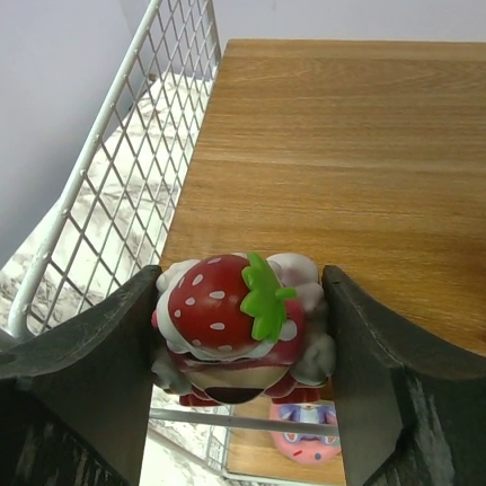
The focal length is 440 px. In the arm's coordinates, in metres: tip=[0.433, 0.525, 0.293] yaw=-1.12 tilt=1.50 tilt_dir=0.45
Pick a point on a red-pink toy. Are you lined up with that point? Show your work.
Red-pink toy: pixel (240, 317)
Where the gripper would land if it went straight down: (282, 418)
Error right in the picture ≈ 0.004 m
Error up in the picture ≈ -0.031 m (measured in the arm's xy plane; from this camera angle, the point appears above the landing spot)
Picture right, in the arm's axes = (cos(yaw), sin(yaw)) = (cos(-1.12), sin(-1.12)) = (0.436, -0.900)
Picture up, in the arm's axes = (-sin(yaw), cos(yaw)) = (0.900, 0.436)
Move = error right * picture right + error up * picture up = 0.004 * (0.436, -0.900) + (-0.031) * (0.900, 0.436) = (-0.026, -0.017) m
Goal = tip + move = (0.433, 0.525) + (-0.026, -0.017) = (0.407, 0.508) m
Length of the move = sqrt((-0.026)^2 + (-0.017)^2) = 0.031 m
Lined up (within 0.02 m)? 0.031 >= 0.02, so no
